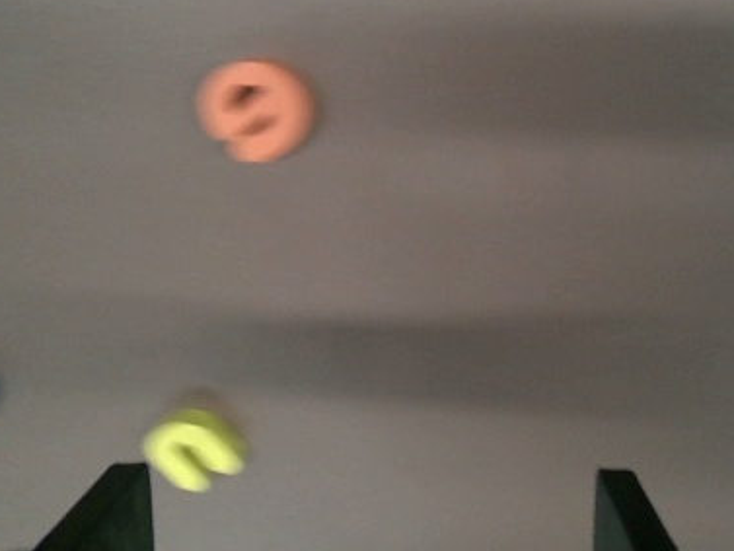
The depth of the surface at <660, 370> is 23 cm.
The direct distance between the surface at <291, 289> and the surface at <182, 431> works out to 6 cm.
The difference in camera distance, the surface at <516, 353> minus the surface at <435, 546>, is -4 cm.
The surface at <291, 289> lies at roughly 23 cm from the camera.
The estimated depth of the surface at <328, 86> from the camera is 20 cm.
